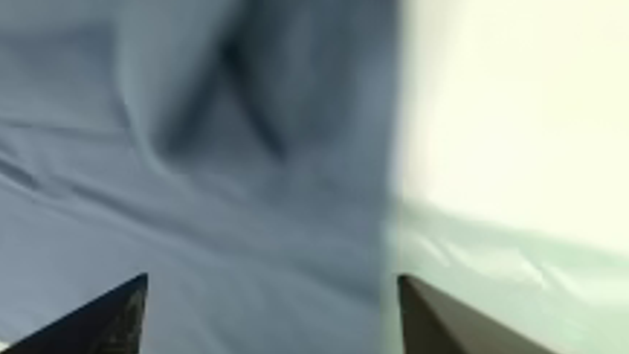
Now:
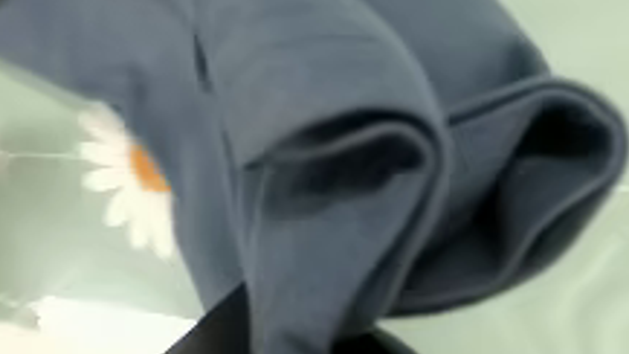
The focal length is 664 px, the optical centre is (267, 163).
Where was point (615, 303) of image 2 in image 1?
out of view
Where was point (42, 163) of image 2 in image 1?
out of view
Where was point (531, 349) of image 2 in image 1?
out of view
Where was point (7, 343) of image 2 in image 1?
out of view
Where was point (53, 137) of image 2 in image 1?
out of view
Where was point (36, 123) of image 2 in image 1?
out of view
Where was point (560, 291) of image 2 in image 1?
out of view
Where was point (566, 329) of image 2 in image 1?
out of view
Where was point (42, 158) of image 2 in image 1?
out of view
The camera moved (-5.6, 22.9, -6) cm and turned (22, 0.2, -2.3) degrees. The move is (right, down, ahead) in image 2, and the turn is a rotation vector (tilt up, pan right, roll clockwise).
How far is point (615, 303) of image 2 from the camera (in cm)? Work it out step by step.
In image 1: out of view, so can't triangulate
Depth ≈ 30.4 cm
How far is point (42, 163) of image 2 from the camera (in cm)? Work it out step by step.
In image 1: out of view, so can't triangulate
Depth ≈ 45.2 cm
